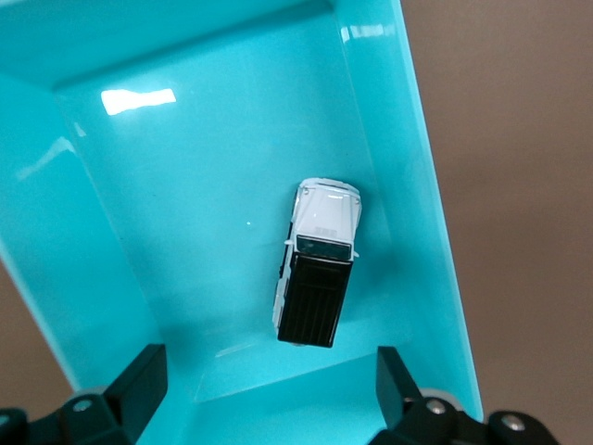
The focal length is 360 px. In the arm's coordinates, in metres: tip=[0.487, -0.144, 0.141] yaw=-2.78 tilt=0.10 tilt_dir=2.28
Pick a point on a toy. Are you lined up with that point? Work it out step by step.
Toy: at (318, 274)
Going straight down, the gripper lands at: (278, 257)
Offset right in the picture ≈ 0.029 m
Offset up in the picture ≈ 0.002 m
Picture right, in the arm's axes = (cos(yaw), sin(yaw)) = (cos(-2.78), sin(-2.78)) = (-0.935, -0.354)
Picture up, in the arm's axes = (-sin(yaw), cos(yaw)) = (0.354, -0.935)
Move = offset right * picture right + offset up * picture up = 0.029 * (-0.935, -0.354) + 0.002 * (0.354, -0.935) = (-0.026, -0.012) m
Goal = tip + move = (0.487, -0.144) + (-0.026, -0.012) = (0.461, -0.156) m
Length of the move = sqrt((-0.026)^2 + (-0.012)^2) = 0.029 m
Lined up (within 0.02 m)? 0.029 >= 0.02, so no
